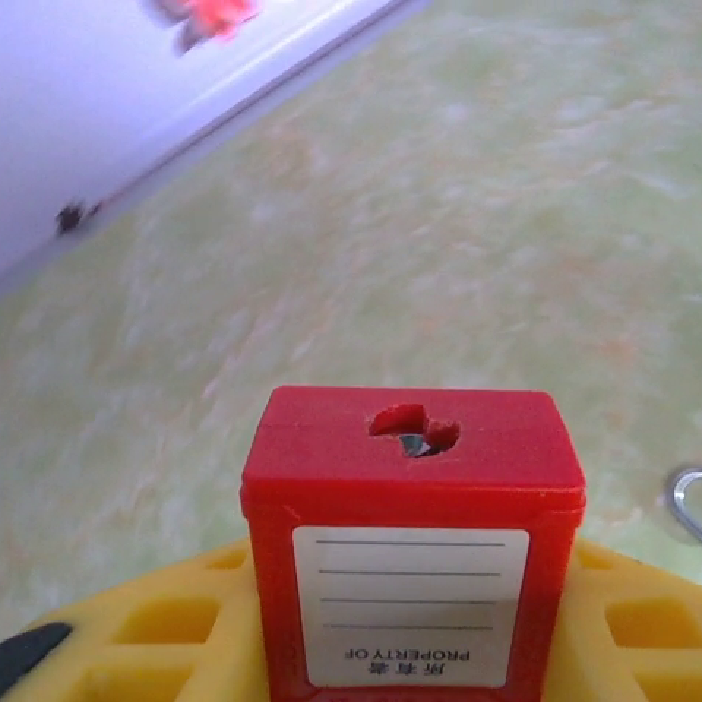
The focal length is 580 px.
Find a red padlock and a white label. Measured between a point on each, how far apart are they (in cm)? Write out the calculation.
Red padlock: pixel (414, 515), depth ≈ 6.4 cm
White label: pixel (404, 606), depth ≈ 7.0 cm
Offset in the image plane ≈ 1.3 cm
Depth offset = 7.0 − 6.4 = 0.6 cm
Distance = √(offset in the image plane² + depth offset²) = √(1.3² + 0.6²) = 1.4 cm
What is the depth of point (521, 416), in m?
0.075
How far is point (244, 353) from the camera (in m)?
0.429
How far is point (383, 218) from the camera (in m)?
0.458
